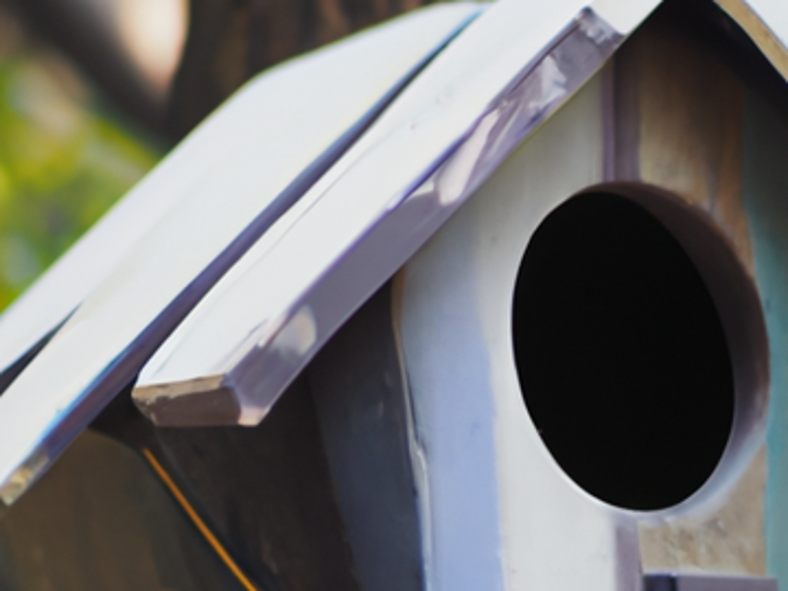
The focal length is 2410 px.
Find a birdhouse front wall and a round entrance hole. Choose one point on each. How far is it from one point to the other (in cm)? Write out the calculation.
Birdhouse front wall: at (762, 500), depth ≈ 45.3 cm
Round entrance hole: at (622, 353), depth ≈ 52.7 cm
Difference across the image ≈ 3.9 cm
Depth difference = 52.7 − 45.3 = 7.4 cm
Total distance = √(difference across the image² + depth difference²) = √(3.9² + 7.4²) = 8.4 cm
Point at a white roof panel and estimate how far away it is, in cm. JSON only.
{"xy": [406, 182], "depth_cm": 39.7}
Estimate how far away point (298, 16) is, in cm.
61.2
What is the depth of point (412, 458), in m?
0.410
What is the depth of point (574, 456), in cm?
52.6
